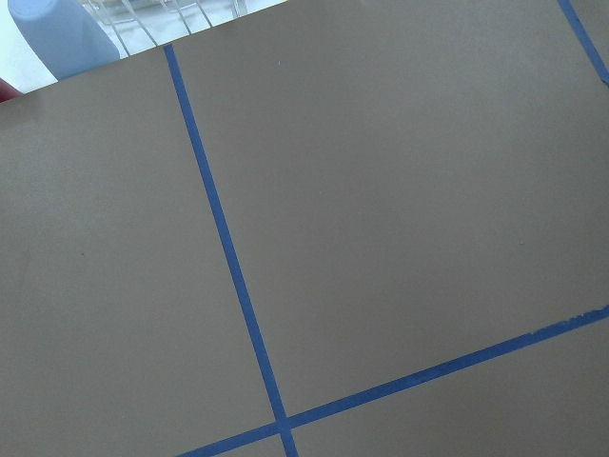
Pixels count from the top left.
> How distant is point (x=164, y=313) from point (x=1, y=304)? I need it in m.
about 0.165 metres
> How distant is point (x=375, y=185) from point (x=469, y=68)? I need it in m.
about 0.154 metres
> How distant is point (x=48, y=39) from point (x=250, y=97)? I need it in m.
about 0.210 metres
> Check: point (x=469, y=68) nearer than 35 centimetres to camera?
no
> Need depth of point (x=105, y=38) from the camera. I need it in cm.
about 49.1 centimetres
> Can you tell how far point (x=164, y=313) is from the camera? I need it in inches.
about 16.5 inches
